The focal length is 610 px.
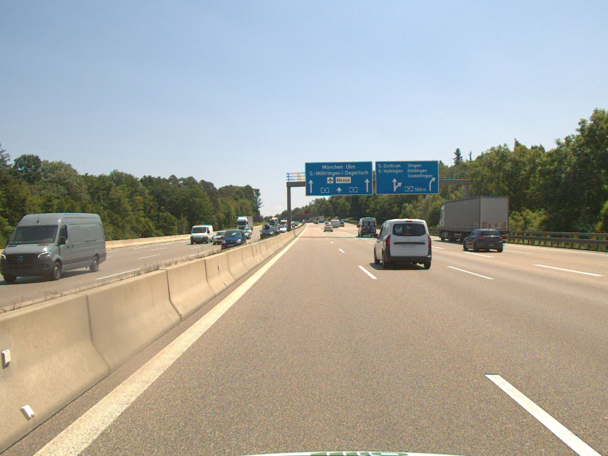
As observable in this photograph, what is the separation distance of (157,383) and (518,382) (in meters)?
3.56

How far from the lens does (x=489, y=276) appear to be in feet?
61.1

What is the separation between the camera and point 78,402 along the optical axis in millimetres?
5364

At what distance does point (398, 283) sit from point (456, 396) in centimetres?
1089

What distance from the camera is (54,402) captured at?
506cm

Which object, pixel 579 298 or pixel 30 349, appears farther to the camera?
pixel 579 298

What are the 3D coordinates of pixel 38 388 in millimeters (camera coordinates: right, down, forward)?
(-2097, 1209, 4939)

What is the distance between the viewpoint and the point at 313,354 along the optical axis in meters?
7.39

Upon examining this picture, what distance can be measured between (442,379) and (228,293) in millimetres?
8207

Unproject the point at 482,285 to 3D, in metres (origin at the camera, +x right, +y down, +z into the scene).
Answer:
(4.68, 1.43, 15.91)

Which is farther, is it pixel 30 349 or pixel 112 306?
pixel 112 306

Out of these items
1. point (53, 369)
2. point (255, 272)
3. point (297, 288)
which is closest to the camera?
point (53, 369)

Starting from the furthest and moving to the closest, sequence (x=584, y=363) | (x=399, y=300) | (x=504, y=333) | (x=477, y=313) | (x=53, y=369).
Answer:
(x=399, y=300) > (x=477, y=313) > (x=504, y=333) > (x=584, y=363) > (x=53, y=369)

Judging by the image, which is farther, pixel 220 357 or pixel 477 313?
pixel 477 313

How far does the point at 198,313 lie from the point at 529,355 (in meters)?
5.70

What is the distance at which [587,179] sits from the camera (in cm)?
5533

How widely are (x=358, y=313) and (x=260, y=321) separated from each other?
185 cm

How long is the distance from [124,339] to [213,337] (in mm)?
1588

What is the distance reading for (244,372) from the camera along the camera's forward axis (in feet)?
21.0

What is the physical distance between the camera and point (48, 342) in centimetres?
532

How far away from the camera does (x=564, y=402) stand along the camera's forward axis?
5.36 metres

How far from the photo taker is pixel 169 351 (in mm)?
7539

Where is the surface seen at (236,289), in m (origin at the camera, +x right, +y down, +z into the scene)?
(-1.60, 1.40, 14.77)
